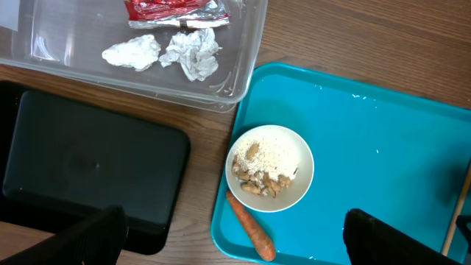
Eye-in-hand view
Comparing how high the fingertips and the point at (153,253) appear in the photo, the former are higher.
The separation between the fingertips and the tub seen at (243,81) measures 18 cm.
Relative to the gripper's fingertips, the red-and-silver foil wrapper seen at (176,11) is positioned 7 cm left, 8 cm up and 26 cm forward.
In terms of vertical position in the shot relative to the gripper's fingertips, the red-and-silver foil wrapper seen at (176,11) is further up.
